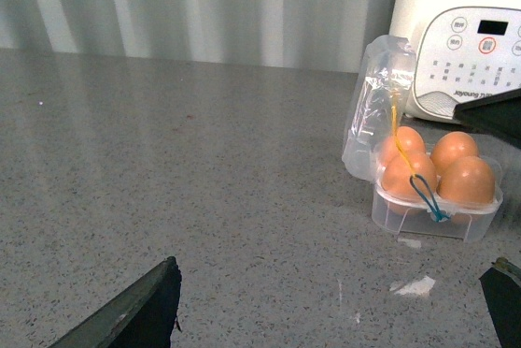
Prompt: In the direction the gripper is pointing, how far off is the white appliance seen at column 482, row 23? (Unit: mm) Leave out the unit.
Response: 388

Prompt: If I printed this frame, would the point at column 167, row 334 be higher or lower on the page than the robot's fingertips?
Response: lower

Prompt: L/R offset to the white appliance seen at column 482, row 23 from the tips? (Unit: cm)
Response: right 20.3

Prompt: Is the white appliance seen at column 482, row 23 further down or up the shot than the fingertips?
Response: up

